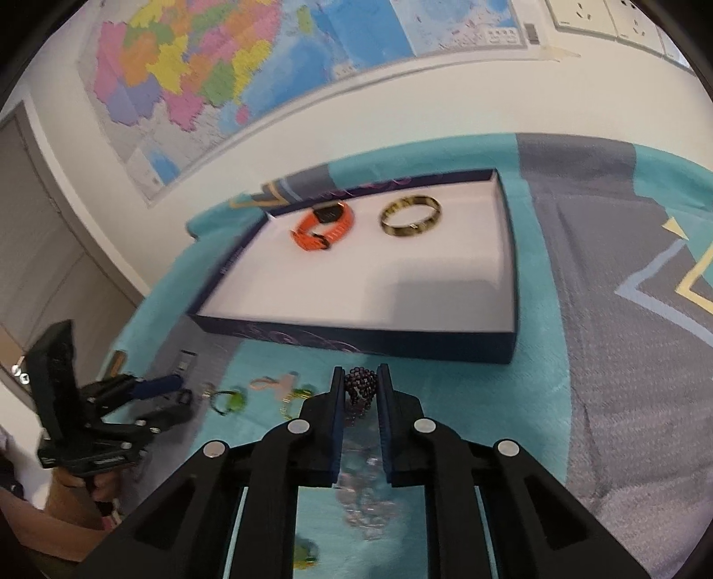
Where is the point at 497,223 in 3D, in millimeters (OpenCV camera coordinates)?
(120, -72, 207)

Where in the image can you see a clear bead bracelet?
[362,503]

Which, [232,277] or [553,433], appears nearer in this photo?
[553,433]

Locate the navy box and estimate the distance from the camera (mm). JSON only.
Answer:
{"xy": [356, 342], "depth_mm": 165}

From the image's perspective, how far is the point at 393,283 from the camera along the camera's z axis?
0.682 feet

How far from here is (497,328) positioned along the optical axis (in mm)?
150

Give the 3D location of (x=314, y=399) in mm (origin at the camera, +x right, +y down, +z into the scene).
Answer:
(-16, 33, 94)

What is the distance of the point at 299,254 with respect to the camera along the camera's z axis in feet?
0.95

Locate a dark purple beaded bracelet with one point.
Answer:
(360, 388)

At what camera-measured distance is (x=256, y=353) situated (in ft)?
0.71

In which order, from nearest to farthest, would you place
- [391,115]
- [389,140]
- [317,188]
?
1. [391,115]
2. [389,140]
3. [317,188]

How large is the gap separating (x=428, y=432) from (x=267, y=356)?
0.17 metres

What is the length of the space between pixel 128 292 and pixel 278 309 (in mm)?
1411

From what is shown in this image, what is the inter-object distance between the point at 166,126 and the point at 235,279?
1.398ft

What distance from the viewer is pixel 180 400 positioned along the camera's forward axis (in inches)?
8.49

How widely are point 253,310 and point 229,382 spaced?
0.08m

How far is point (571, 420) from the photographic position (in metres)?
0.10

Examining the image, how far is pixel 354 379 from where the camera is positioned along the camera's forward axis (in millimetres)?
121

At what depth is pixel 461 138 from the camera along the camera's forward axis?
26.7 cm

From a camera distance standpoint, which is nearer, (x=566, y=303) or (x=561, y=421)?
(x=561, y=421)
